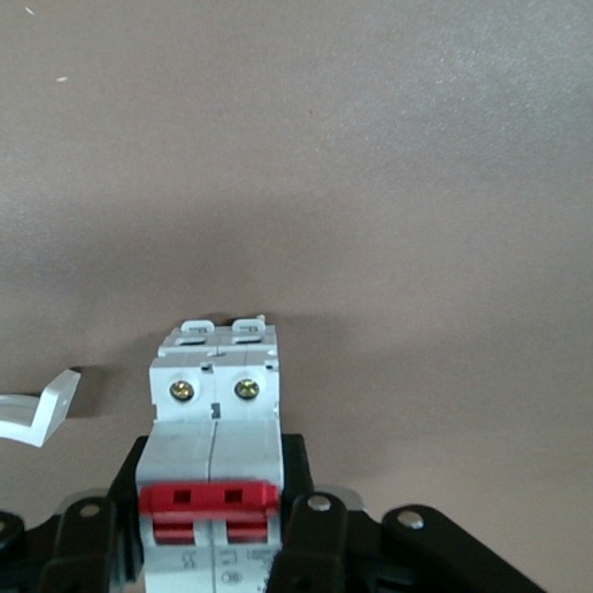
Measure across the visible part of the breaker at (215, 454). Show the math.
Physical size ≈ 3.5 cm
Opposite edges: (141, 454), (282, 454)
Size in the image = 282 − 141 = 141 px
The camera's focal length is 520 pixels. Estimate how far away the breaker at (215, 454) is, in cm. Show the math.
Distance = focal length × physical size ÷ size in the image = 520 × 3.5 ÷ 141 = 12.9 cm
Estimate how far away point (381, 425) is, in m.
0.190
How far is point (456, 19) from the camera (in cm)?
16.3
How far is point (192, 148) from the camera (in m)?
0.174
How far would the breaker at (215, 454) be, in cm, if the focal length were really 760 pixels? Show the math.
Distance = focal length × physical size ÷ size in the image = 760 × 3.5 ÷ 141 = 18.9 cm
